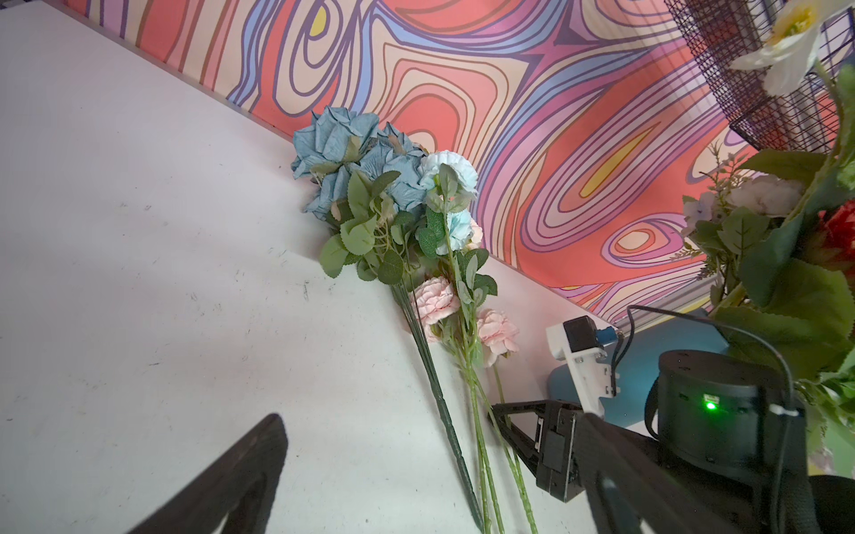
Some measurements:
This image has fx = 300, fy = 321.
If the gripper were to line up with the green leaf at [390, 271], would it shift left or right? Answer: left
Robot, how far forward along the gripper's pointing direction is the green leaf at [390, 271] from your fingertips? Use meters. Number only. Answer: 0.213
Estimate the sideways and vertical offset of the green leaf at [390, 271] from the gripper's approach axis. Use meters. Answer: left by 0.038 and down by 0.060
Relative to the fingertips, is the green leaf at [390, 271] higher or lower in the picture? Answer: higher
